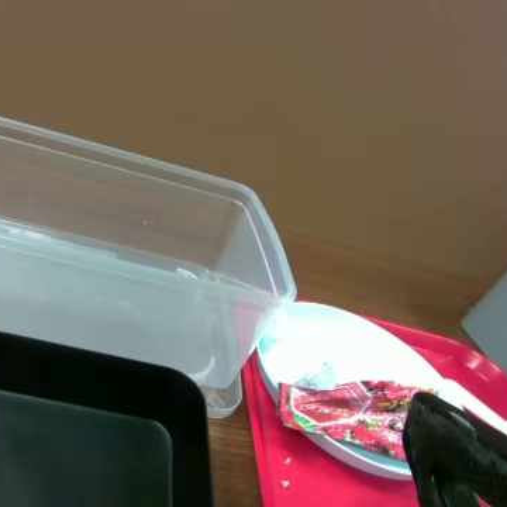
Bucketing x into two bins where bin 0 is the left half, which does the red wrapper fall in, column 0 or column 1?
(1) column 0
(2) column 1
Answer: 2
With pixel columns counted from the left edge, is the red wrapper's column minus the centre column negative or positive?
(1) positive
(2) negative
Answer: 1
